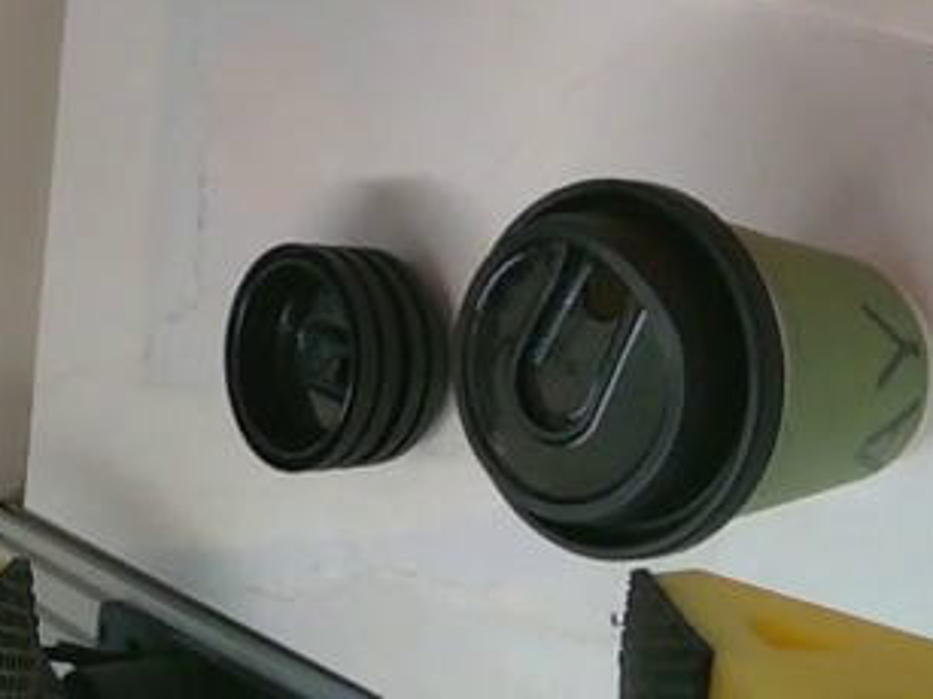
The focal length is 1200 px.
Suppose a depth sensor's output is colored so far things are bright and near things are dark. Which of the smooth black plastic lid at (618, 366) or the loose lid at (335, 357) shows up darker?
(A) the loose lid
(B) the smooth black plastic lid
(B)
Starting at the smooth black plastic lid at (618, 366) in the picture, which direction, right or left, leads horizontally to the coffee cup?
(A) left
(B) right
(B)
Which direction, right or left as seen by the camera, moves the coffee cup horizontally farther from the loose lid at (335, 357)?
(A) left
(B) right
(B)
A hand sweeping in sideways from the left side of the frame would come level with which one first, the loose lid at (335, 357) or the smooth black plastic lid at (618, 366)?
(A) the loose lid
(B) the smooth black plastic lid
(A)
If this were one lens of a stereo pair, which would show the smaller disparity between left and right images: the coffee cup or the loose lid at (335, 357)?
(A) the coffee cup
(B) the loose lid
(B)
